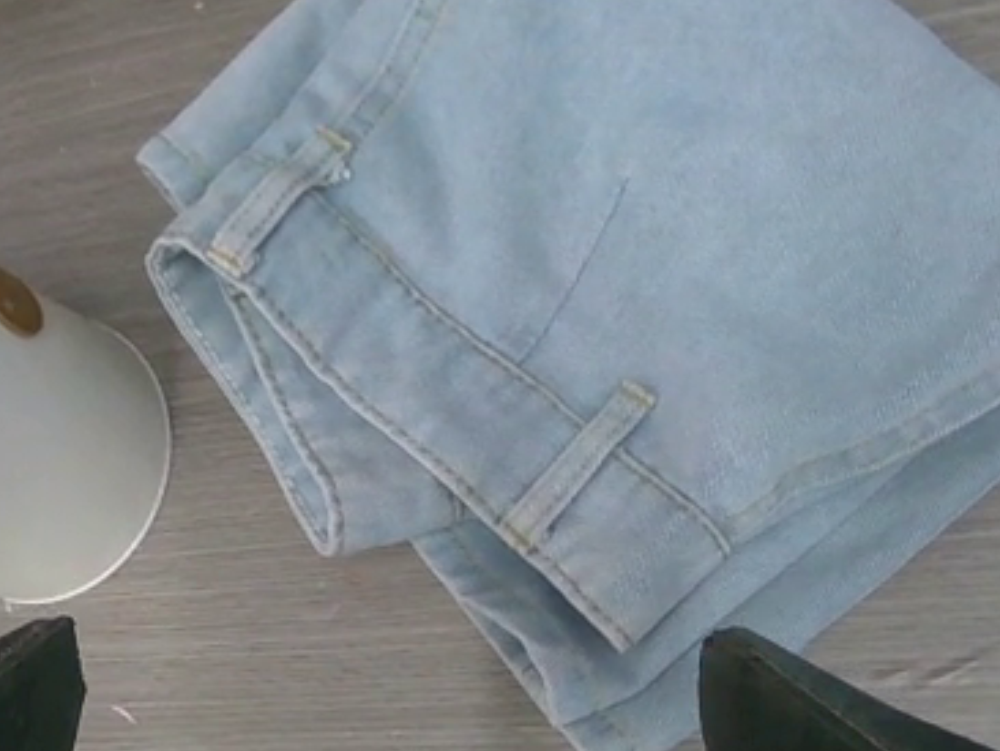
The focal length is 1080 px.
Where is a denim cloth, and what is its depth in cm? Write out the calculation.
Location: (613, 266)
Endpoints: (332, 553), (892, 5)
Size in the image = √((892 − 332)² + (553 − 5)²) = 784 px
True size ≈ 22.1 cm
Depth = focal length × true size / size in the image = 1080 × 22.1 / 784 = 30.4 cm
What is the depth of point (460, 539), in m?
0.324
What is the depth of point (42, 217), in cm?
40.5
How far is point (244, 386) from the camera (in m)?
0.345
